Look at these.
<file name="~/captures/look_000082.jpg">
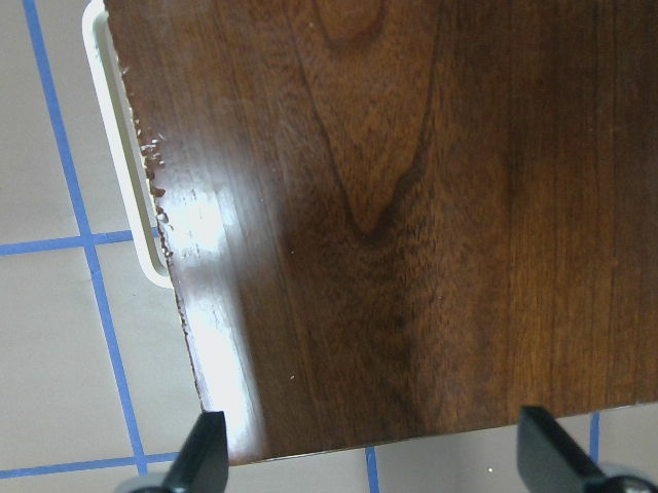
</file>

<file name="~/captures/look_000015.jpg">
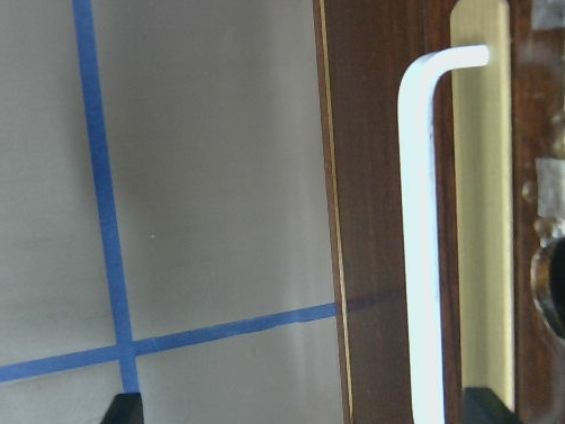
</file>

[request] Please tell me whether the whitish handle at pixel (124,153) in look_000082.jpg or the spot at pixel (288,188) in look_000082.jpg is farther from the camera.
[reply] The whitish handle at pixel (124,153) in look_000082.jpg.
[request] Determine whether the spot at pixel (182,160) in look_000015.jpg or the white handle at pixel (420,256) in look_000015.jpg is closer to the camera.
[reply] The white handle at pixel (420,256) in look_000015.jpg.
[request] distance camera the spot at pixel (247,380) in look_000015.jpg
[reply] ~358 mm.
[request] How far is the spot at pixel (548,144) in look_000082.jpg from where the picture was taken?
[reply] ~225 mm.
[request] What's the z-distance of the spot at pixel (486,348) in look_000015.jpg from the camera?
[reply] ~218 mm.
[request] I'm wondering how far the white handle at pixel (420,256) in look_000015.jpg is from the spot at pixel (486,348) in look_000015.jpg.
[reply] ~53 mm.
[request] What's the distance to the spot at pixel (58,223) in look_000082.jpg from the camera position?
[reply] ~440 mm.
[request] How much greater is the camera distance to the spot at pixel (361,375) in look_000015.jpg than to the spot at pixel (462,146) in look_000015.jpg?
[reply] ~138 mm.
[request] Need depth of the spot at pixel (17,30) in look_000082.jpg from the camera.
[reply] ~401 mm.
